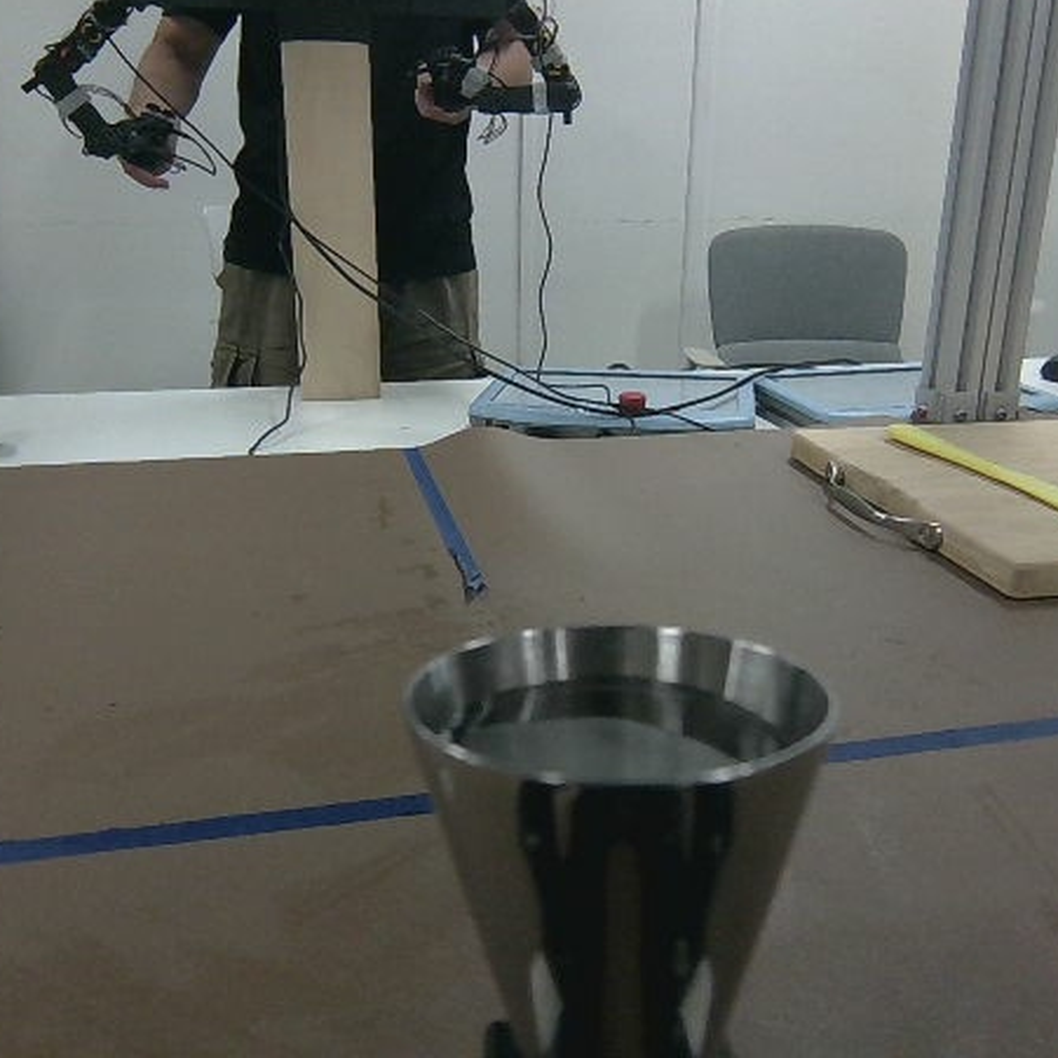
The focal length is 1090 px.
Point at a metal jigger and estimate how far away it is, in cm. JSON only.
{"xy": [646, 751], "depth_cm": 22.1}
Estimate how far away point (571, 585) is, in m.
0.497
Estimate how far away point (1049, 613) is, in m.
0.473
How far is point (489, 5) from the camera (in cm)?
120.2
